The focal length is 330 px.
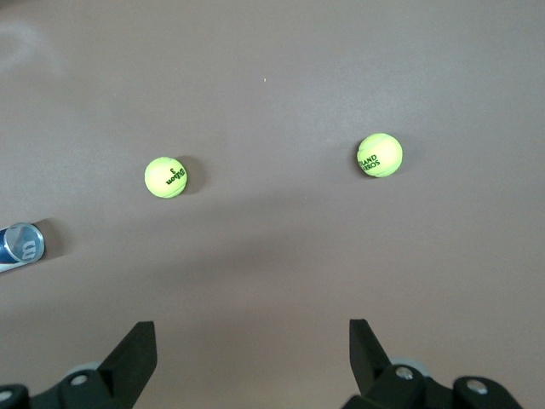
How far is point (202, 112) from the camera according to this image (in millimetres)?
564

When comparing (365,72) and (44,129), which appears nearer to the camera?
(365,72)

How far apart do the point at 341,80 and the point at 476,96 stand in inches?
8.57

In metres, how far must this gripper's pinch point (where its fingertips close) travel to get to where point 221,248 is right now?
0.44

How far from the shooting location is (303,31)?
531 mm

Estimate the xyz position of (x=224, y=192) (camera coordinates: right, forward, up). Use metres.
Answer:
(-0.088, 0.583, 0.024)

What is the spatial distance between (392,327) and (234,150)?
0.43 meters

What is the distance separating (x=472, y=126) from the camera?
53.2cm

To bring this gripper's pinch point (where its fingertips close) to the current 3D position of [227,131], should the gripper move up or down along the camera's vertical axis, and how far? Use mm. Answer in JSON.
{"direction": "up", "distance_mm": 187}

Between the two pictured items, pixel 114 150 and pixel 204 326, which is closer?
pixel 114 150

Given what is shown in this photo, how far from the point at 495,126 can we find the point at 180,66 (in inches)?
20.82

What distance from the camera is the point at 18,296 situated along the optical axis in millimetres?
648

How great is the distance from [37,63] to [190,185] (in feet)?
1.12

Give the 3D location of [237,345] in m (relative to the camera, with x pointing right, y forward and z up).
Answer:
(-0.071, 0.626, -0.266)

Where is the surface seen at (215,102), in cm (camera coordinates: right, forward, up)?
(-10.1, 56.0, 17.6)

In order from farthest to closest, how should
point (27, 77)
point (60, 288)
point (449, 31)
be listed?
point (60, 288) > point (27, 77) > point (449, 31)

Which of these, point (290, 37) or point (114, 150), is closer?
point (290, 37)

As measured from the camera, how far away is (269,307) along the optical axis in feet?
2.00

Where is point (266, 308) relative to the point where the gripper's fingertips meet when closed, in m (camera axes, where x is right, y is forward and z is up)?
(-0.005, 0.446, -0.129)

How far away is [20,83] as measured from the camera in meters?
0.58

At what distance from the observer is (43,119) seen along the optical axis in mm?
587

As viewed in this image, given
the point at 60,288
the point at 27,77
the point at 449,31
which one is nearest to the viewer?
the point at 449,31

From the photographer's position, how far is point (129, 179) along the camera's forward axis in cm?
59.3

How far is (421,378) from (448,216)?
0.52 metres

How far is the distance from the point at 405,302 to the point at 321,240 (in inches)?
7.45

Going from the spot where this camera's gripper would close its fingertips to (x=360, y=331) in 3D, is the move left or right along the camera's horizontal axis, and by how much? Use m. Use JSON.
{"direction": "right", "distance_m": 0.046}

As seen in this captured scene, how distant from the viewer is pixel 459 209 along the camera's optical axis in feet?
1.82
